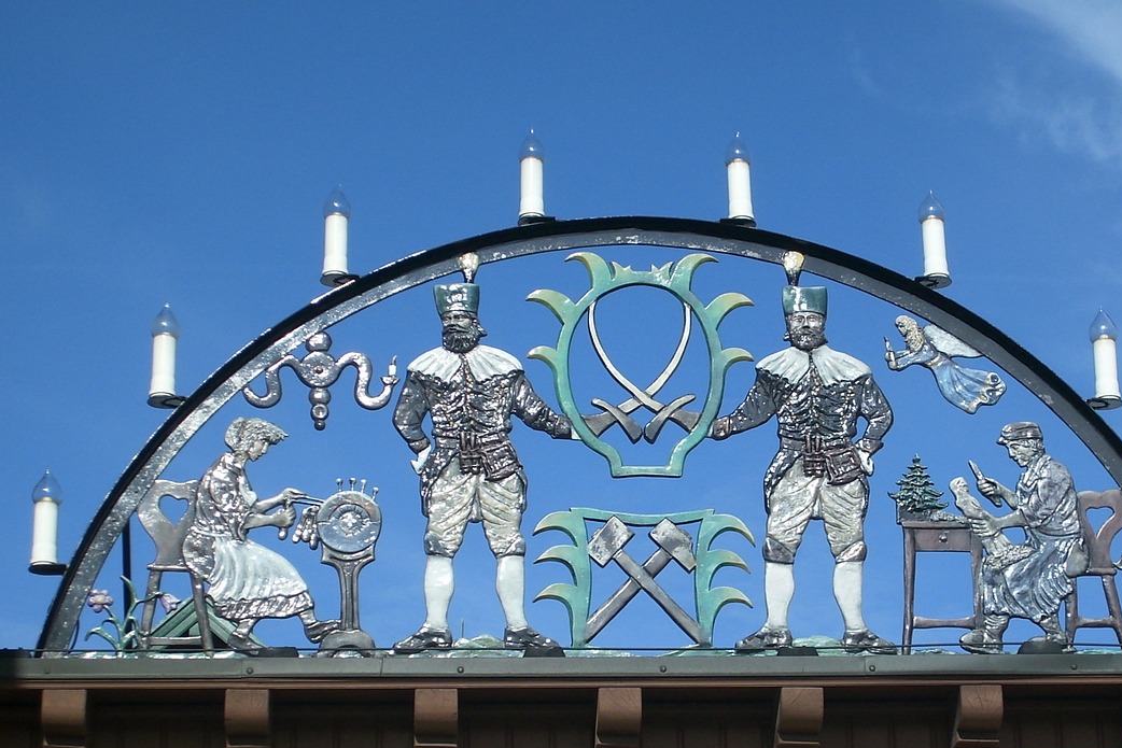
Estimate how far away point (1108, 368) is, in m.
12.602
